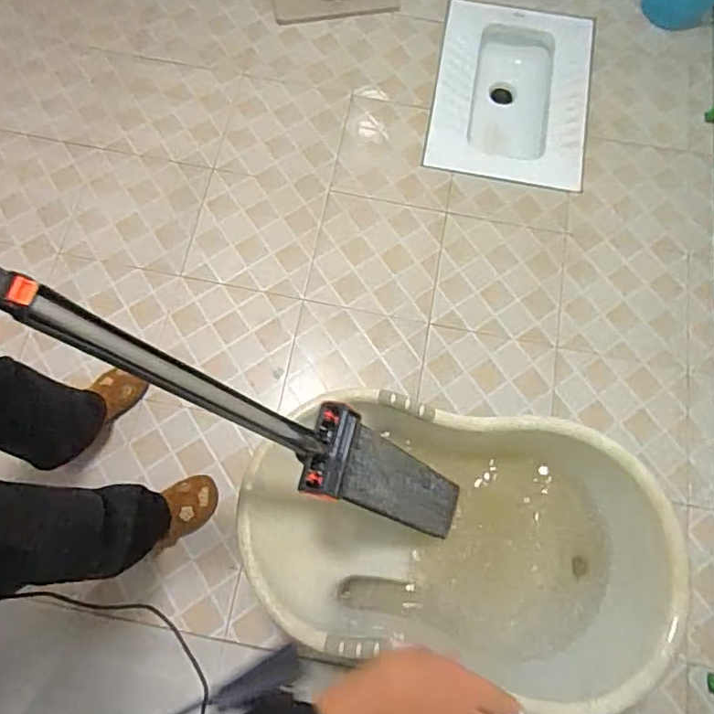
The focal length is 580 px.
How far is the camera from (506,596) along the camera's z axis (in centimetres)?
114.8

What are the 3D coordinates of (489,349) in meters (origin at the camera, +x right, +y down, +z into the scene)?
(0.313, -0.019, 1.360)

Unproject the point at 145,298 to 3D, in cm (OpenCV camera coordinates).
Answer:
(-49.4, -13.9, 133.8)

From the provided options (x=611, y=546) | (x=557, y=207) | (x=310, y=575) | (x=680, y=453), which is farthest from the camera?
(x=557, y=207)

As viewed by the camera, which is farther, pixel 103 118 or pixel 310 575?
pixel 103 118

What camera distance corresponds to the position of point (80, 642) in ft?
3.501

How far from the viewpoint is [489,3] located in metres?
1.649

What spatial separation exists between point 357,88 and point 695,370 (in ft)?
3.660

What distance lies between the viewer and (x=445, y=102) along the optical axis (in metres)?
1.562

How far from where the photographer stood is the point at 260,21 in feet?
5.217

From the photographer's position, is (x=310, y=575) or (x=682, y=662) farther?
(x=682, y=662)

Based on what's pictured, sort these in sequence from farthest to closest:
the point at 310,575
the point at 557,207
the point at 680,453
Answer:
the point at 557,207 → the point at 680,453 → the point at 310,575

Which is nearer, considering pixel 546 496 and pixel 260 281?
pixel 546 496

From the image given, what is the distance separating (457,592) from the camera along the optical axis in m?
1.143

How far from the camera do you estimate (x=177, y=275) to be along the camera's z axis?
1.368 m

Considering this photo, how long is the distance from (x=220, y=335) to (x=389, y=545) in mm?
600

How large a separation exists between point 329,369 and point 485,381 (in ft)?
1.191

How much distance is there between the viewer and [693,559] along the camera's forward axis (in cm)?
123.6

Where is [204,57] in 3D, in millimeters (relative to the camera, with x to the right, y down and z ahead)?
(-418, -823, 1530)

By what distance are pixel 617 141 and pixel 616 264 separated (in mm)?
388

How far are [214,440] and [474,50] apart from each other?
130.3 cm

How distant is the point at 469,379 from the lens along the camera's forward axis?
1336 millimetres

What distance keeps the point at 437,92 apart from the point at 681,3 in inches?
30.00
